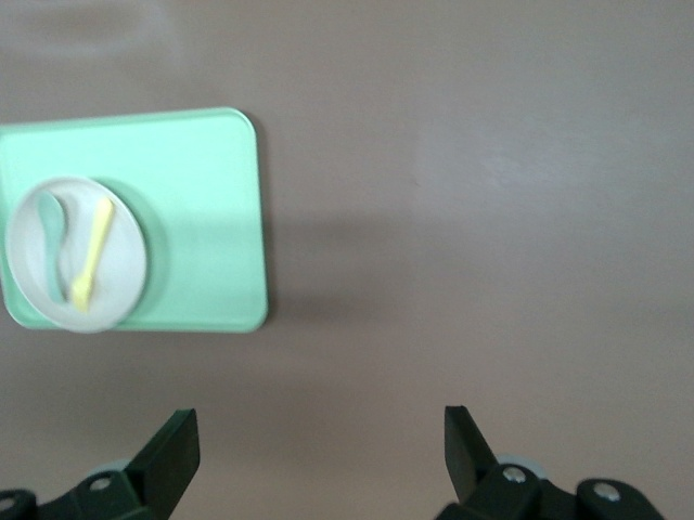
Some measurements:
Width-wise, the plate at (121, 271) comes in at 192 millimetres.
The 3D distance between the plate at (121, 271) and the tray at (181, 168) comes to 160 millimetres.
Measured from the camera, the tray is 507 millimetres away.
